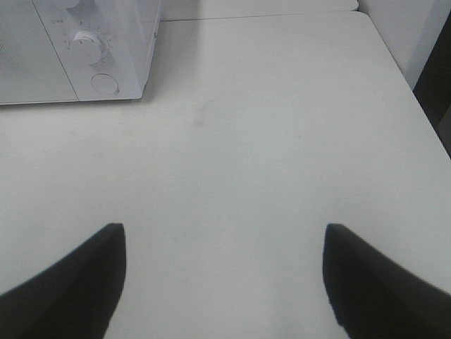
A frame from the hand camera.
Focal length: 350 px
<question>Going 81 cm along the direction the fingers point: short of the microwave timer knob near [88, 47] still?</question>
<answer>no</answer>
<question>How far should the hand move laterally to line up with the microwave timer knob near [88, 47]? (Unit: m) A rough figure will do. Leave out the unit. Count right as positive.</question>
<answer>-0.16</answer>
